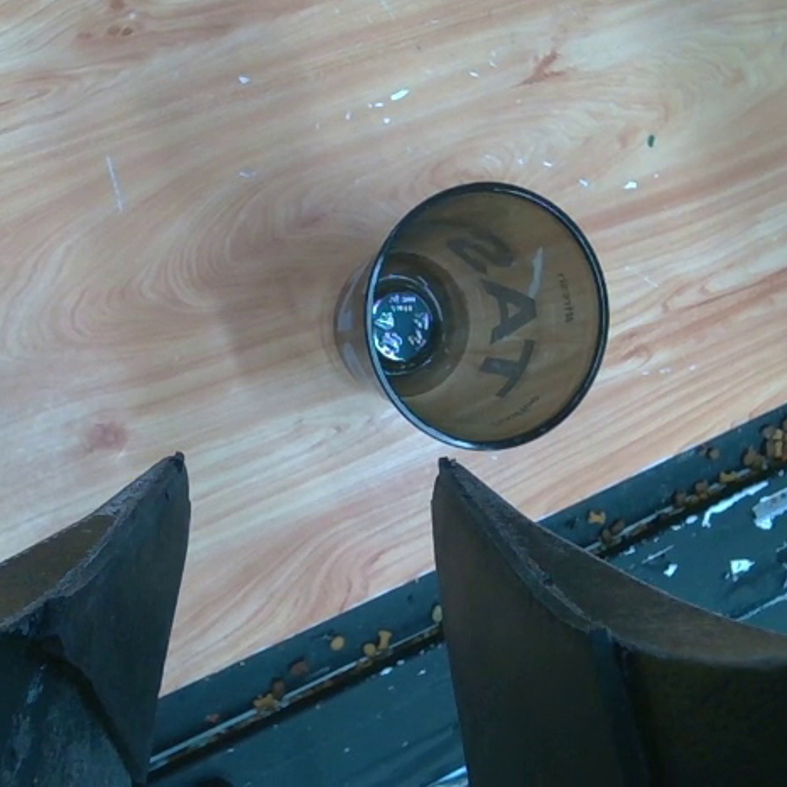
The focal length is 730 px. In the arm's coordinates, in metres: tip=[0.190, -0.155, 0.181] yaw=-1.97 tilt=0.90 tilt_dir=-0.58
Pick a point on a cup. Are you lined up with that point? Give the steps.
Cup: pixel (470, 314)
Spot straight below the gripper: (222, 423)
Offset right in the picture ≈ 0.106 m
Offset up in the picture ≈ 0.049 m
Picture right, in the arm's axes = (cos(yaw), sin(yaw)) = (cos(-1.97), sin(-1.97)) = (-0.389, -0.921)
Picture up, in the arm's axes = (-sin(yaw), cos(yaw)) = (0.921, -0.389)
Move = offset right * picture right + offset up * picture up = 0.106 * (-0.389, -0.921) + 0.049 * (0.921, -0.389) = (0.004, -0.117) m
Goal = tip + move = (0.190, -0.155) + (0.004, -0.117) = (0.194, -0.272) m
Length of the move = sqrt(0.004^2 + (-0.117)^2) = 0.117 m
Lined up (within 0.02 m)? 0.117 >= 0.02, so no
